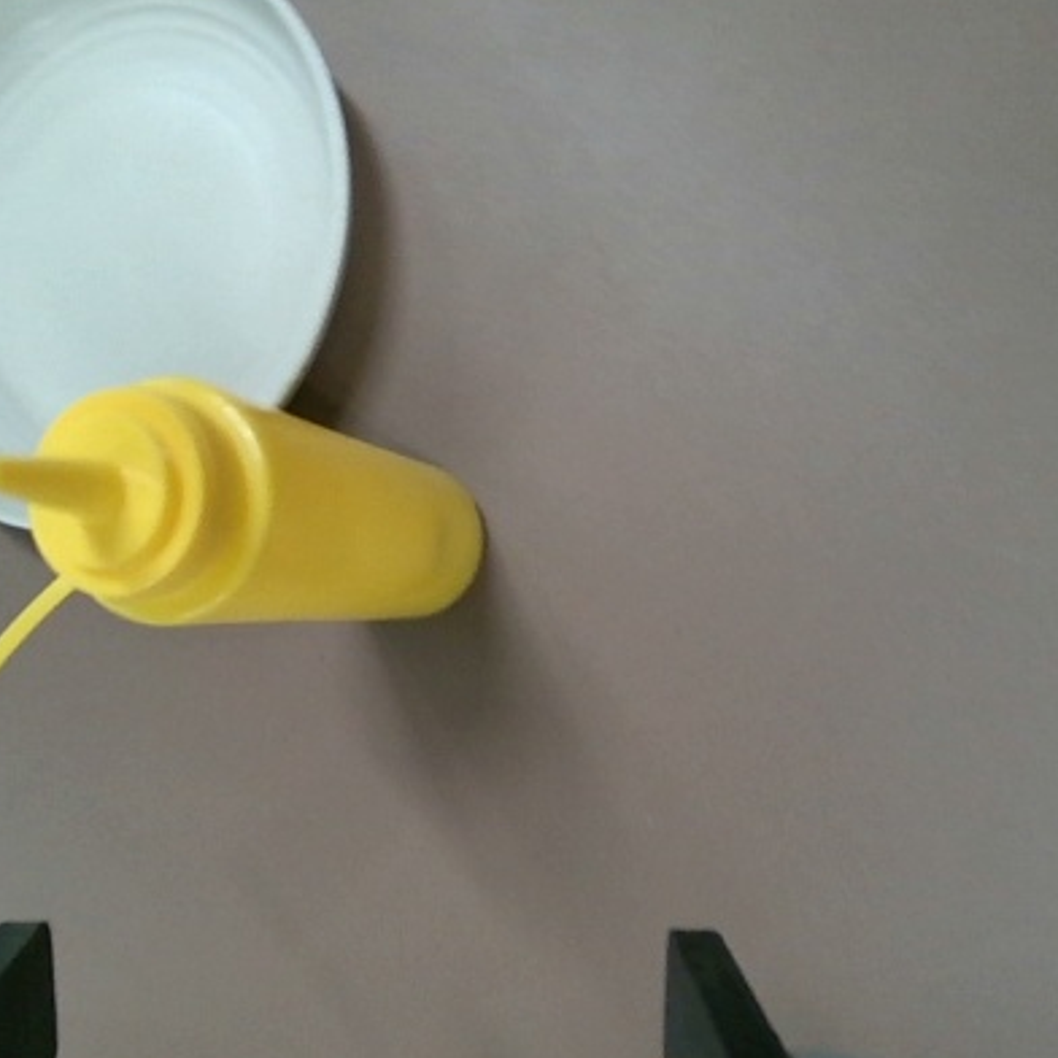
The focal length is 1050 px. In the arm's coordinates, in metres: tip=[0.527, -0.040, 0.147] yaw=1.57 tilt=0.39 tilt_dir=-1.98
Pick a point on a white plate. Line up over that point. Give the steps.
White plate: at (103, 203)
Going straight down, the gripper lands at: (579, 793)
Offset right in the image ≈ -0.166 m
Offset up in the image ≈ 0.199 m
Image right, in the arm's axes = (cos(yaw), sin(yaw)) = (cos(1.57), sin(1.57)) = (0.001, 1.000)
Image up, in the arm's axes = (-sin(yaw), cos(yaw)) = (-1.000, 0.001)
Move = offset right * image right + offset up * image up = -0.166 * (0.001, 1.000) + 0.199 * (-1.000, 0.001) = (-0.199, -0.166) m
Goal = tip + move = (0.527, -0.040) + (-0.199, -0.166) = (0.328, -0.206) m
Length of the move = sqrt((-0.199)^2 + (-0.166)^2) = 0.259 m
Lined up before the move (within 0.02 m)? 0.259 >= 0.02, so no
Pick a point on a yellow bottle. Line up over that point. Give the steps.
Yellow bottle: at (190, 503)
Going straight down, the gripper lands at: (579, 793)
Offset right in the image ≈ -0.033 m
Offset up in the image ≈ 0.072 m
Image right, in the arm's axes = (cos(yaw), sin(yaw)) = (cos(1.57), sin(1.57)) = (0.001, 1.000)
Image up, in the arm's axes = (-sin(yaw), cos(yaw)) = (-1.000, 0.001)
Move = offset right * image right + offset up * image up = -0.033 * (0.001, 1.000) + 0.072 * (-1.000, 0.001) = (-0.072, -0.033) m
Goal = tip + move = (0.527, -0.040) + (-0.072, -0.033) = (0.455, -0.073) m
Length of the move = sqrt((-0.072)^2 + (-0.033)^2) = 0.079 m
Lined up before the move (within 0.02 m)? 0.079 >= 0.02, so no
